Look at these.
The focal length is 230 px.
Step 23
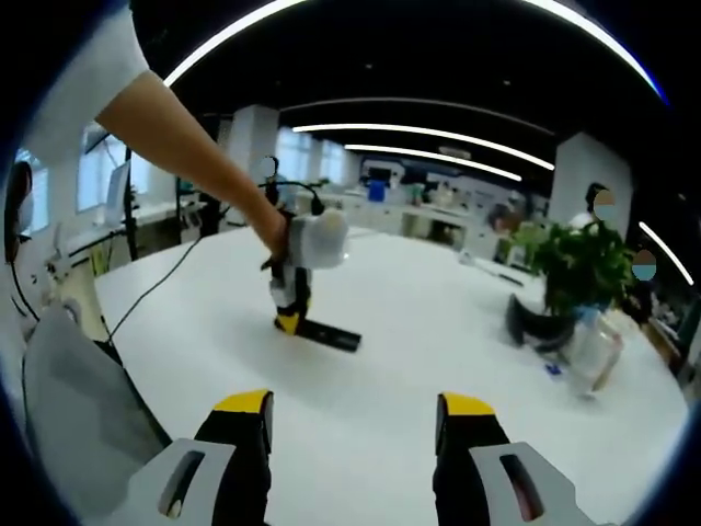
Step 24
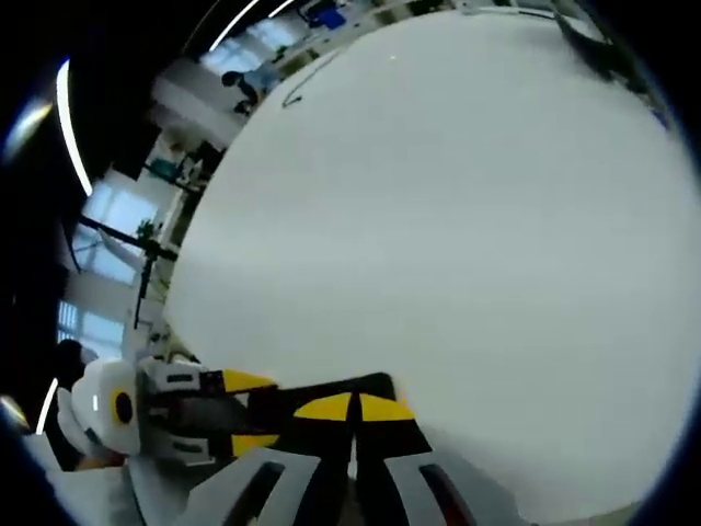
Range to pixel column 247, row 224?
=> approx. 0.3 m
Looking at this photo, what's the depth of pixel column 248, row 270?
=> approx. 0.3 m
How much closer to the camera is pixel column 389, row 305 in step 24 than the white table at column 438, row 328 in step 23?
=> 0.3 m
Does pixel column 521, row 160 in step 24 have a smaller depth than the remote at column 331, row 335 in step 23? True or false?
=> true
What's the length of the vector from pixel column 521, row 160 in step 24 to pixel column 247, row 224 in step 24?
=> approx. 0.3 m
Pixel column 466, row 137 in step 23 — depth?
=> approx. 3.5 m
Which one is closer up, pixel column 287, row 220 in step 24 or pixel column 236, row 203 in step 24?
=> pixel column 287, row 220 in step 24
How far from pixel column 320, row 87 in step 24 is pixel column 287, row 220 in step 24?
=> approx. 0.4 m
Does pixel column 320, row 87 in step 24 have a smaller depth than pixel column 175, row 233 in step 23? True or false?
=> true
